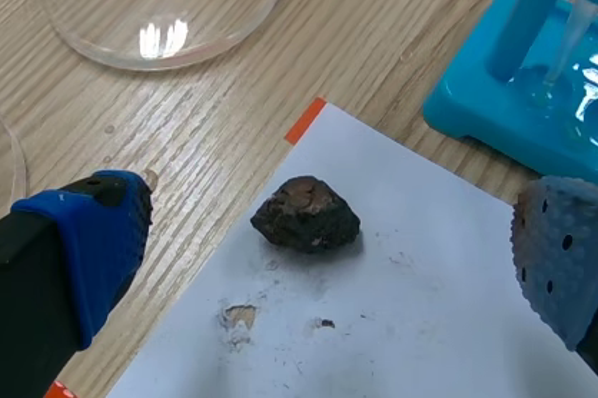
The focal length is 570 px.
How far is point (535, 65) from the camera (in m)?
0.17
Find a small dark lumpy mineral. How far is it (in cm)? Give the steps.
Pixel: (302, 218)
Opposite edges: (275, 192), (336, 247)
Size in the image = √((336 − 275)² + (247 − 192)²) = 82 px
Real size ≈ 2.3 cm
Distance = focal length × real size / size in the image = 570 × 2.3 / 82 = 16.0 cm
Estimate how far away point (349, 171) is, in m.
0.17
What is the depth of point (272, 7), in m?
0.20
